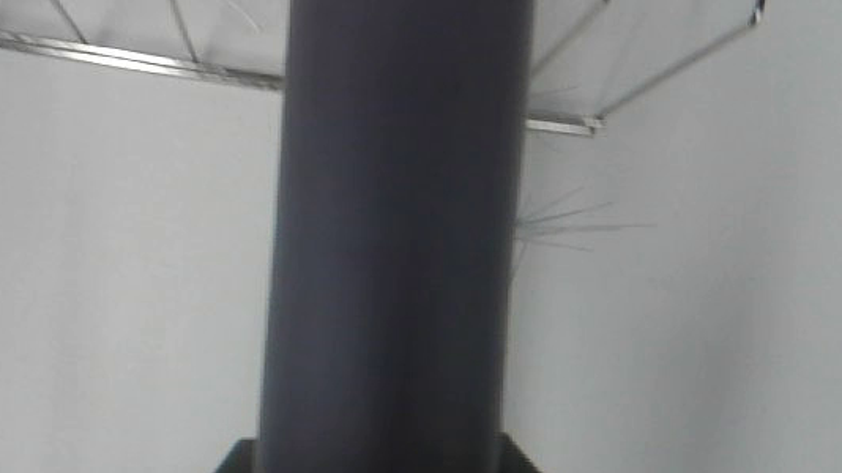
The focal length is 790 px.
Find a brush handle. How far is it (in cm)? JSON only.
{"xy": [391, 286], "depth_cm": 9.1}
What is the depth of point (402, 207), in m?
0.09
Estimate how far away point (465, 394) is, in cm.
9.4
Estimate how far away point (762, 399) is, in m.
0.31
